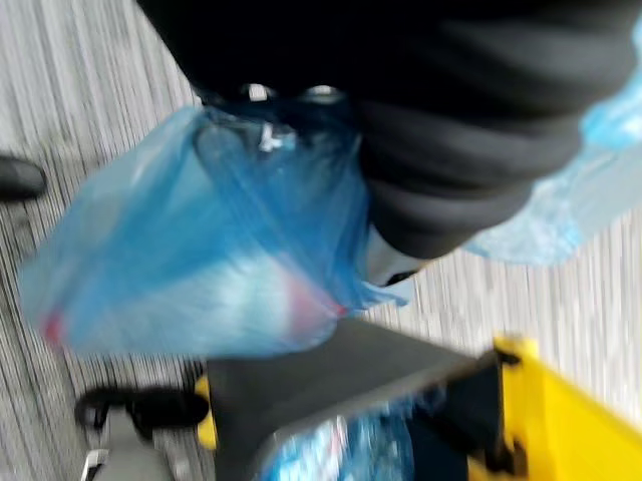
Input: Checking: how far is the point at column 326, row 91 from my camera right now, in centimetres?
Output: about 8.3 centimetres
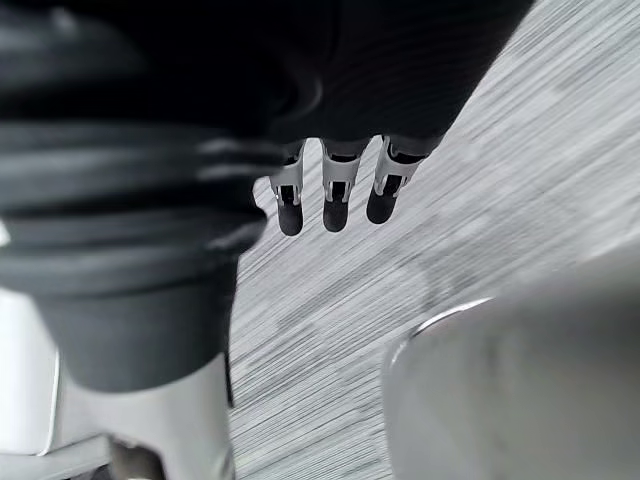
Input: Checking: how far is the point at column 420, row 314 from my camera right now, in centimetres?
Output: about 53.9 centimetres
